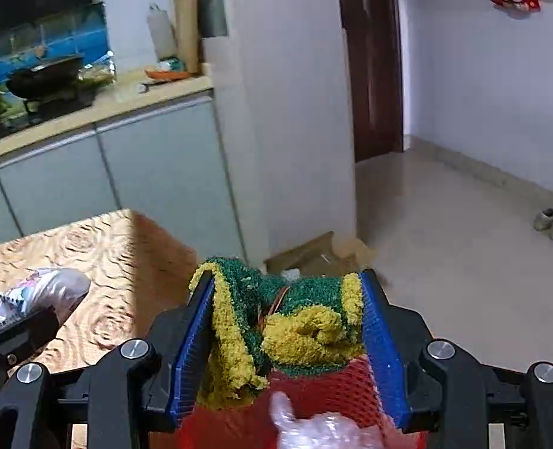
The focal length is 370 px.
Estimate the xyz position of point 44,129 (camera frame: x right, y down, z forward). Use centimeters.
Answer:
(-69.1, -26.4, 90.5)

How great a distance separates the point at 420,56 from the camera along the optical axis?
6.332ft

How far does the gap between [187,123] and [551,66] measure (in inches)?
62.13

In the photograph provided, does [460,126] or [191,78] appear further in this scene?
[460,126]

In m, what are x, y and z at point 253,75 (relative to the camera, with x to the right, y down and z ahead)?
(-0.057, -0.363, 0.846)

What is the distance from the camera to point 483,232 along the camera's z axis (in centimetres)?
144.8

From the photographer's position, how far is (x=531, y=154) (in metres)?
1.50

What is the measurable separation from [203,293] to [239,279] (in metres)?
0.02

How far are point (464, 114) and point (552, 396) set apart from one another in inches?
84.01

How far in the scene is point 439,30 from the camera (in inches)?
67.52

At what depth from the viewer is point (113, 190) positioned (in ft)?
3.53

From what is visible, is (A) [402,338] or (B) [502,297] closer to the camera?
(A) [402,338]

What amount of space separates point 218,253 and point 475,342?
0.96 metres

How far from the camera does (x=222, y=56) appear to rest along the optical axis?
0.91 meters

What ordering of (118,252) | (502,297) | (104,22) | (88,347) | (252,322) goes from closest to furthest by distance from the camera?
(252,322) → (88,347) → (118,252) → (502,297) → (104,22)

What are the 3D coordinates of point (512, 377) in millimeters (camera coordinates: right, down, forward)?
(56, 39, 70)

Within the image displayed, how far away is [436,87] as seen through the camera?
6.331 ft

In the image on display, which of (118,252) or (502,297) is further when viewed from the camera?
(502,297)

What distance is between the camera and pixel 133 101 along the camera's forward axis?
0.99 m

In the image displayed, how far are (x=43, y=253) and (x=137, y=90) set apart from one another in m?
0.78

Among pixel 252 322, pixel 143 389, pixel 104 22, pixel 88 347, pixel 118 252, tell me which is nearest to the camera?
pixel 143 389

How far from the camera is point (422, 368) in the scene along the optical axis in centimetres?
7.3

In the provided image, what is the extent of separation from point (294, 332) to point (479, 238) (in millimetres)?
1570
